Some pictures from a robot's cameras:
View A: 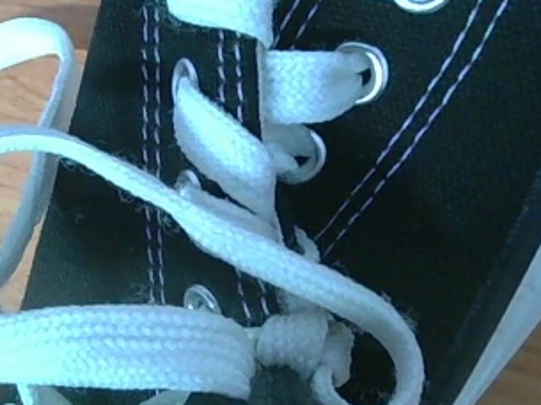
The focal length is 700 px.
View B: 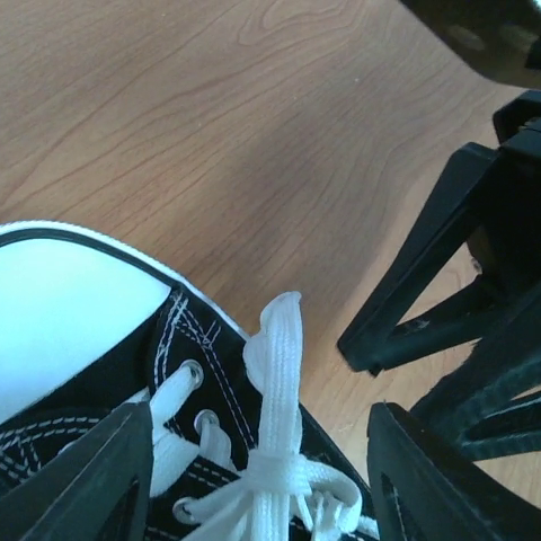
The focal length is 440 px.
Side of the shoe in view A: right.
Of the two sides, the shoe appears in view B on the left.
